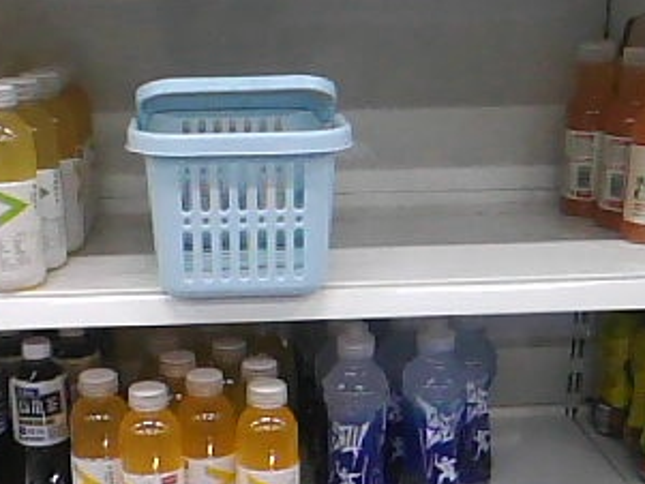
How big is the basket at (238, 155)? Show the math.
True span ≈ 18.9 cm
Endpoints: (237, 77), (242, 293)
Span in pixels = √((242 - 237)² + (293 - 77)²) = 216 px
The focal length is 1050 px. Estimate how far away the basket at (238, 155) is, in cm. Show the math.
Depth = focal length · true span / span in pixels = 1050 · 18.9 / 216 = 91.9 cm
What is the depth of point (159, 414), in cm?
105.2
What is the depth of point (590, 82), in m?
1.210
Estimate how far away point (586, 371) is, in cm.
143.6
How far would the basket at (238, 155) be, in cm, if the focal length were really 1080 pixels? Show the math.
Depth = focal length · true span / span in pixels = 1080 · 18.9 / 216 = 94.5 cm
